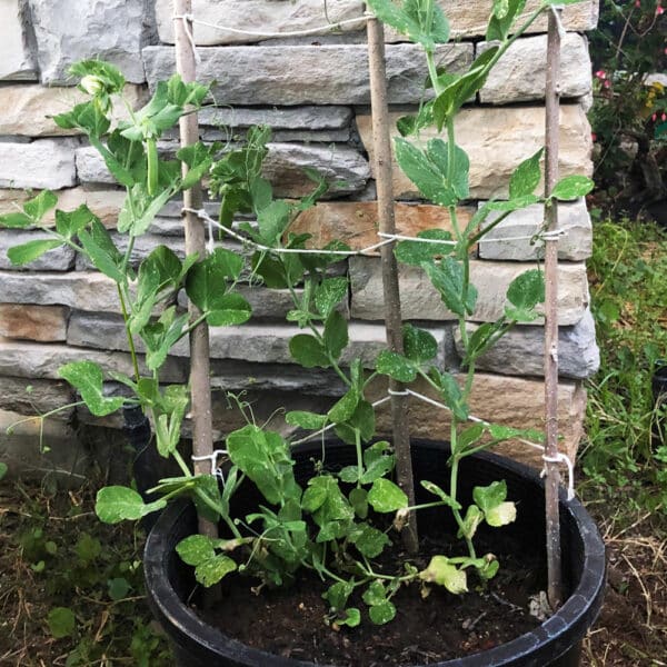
The camera sees the gray stone block near (306,72) at a depth of 1.3 m.
The depth of the bamboo stake near (554,315) is 1.2 m.
In this image, the depth of the tan stone block near (499,145) is roughly 1.3 m.
The distance between the lens and point (577,130) is 1.3 m.
The camera is separated from point (520,350) by 1.4 m.
